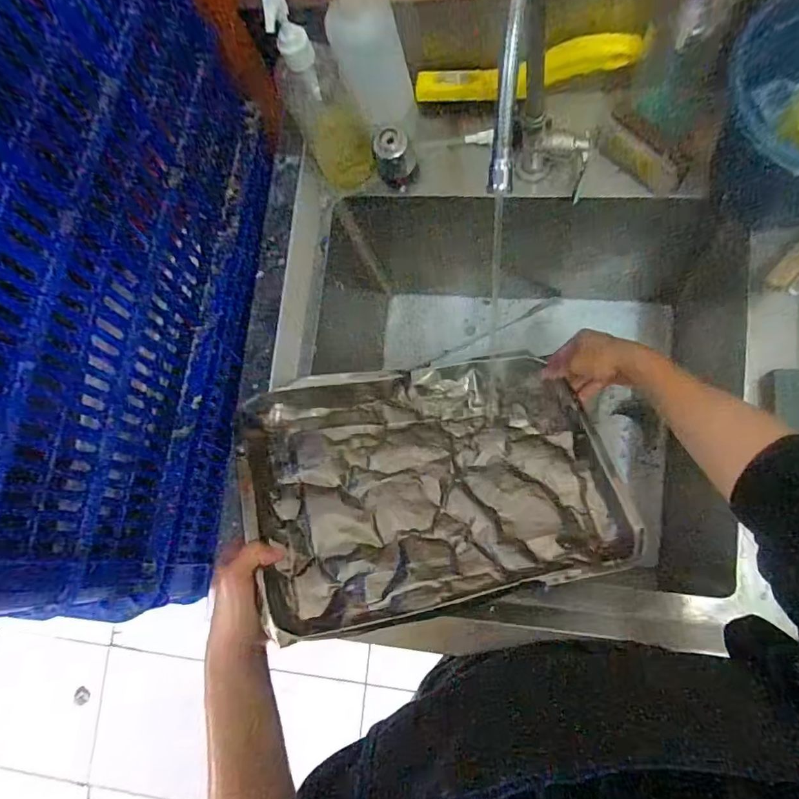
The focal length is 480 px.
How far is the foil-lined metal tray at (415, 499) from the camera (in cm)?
51.4
